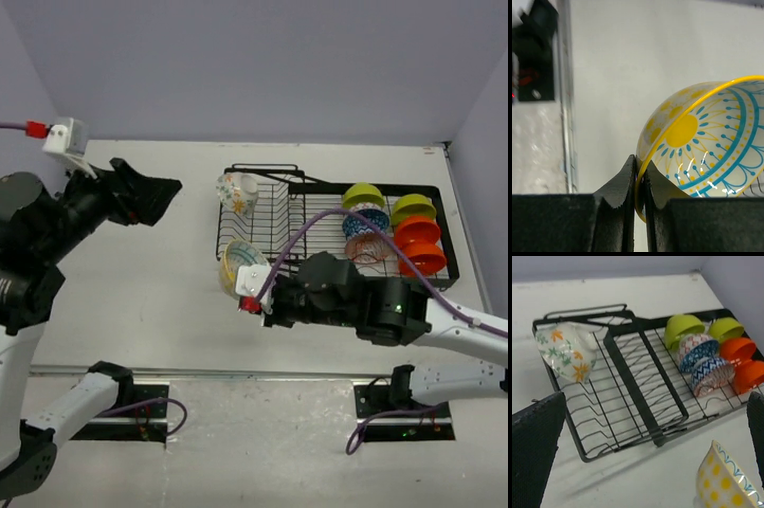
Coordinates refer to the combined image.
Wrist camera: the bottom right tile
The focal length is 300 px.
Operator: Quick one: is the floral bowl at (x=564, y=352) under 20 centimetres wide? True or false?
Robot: true
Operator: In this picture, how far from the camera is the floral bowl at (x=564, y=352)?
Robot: 47.8 centimetres
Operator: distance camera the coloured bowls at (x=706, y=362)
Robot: 69.2 centimetres
